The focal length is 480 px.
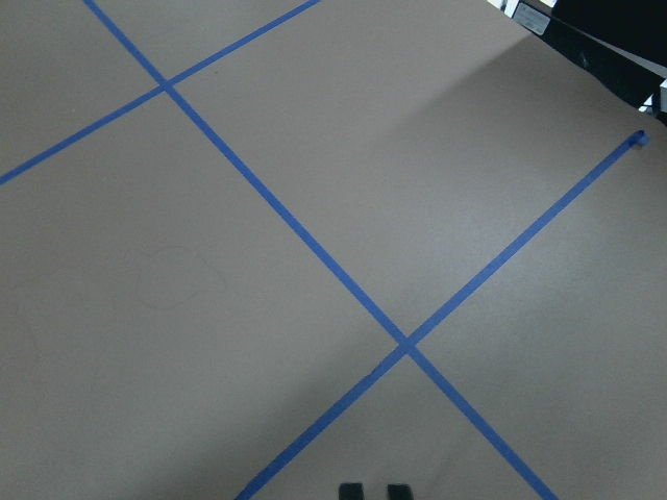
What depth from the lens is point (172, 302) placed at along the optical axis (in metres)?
0.46

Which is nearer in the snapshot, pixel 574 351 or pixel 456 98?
pixel 574 351

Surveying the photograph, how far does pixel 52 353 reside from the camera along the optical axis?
43.2 centimetres

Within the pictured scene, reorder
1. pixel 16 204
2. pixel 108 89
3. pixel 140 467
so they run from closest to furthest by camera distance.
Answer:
pixel 140 467 → pixel 16 204 → pixel 108 89

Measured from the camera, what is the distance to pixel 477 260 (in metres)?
0.48

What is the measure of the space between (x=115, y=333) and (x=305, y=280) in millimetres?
181

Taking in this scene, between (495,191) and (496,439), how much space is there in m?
0.25

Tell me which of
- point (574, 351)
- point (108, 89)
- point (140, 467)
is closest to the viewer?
point (140, 467)

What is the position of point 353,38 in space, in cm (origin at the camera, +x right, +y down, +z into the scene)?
(2.3, -25.9, 59.3)

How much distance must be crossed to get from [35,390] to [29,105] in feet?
1.04

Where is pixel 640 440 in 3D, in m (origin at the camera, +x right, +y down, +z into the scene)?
(0.266, 0.167, 0.418)

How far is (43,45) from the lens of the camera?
0.57 m

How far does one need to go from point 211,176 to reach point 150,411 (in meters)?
0.24

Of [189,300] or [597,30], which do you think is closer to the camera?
[189,300]

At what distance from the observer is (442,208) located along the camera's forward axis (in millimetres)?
503

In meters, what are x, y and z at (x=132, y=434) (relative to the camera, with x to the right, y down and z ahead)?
(-0.171, 0.158, 0.408)

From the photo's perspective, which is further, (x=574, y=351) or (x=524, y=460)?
(x=574, y=351)

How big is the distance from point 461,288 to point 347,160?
7.11 inches

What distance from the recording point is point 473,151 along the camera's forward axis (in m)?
0.53

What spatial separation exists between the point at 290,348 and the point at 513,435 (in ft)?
0.69

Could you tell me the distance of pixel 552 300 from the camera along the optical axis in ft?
1.53

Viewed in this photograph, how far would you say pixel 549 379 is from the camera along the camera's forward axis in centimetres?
43.6

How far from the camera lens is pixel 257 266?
47.2 cm
